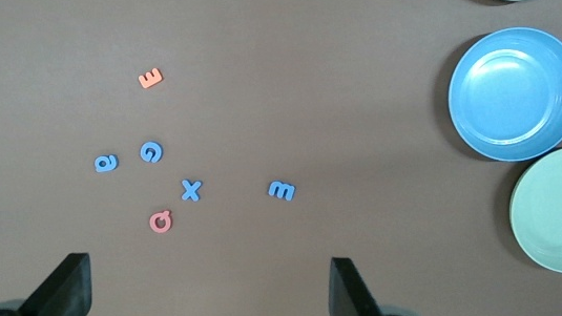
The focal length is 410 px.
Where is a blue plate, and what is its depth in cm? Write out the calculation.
Pixel: (510, 84)
Edges: (508, 28), (508, 161)
Apparent span = 161 - 28 = 133 px
True span ≈ 19.8 cm
Distance from the camera = focal length * true span / apparent span = 410 * 19.8 / 133 = 61.0 cm
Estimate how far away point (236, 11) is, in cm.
61.6
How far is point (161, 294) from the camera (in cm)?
65.6
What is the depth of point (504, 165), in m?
0.633
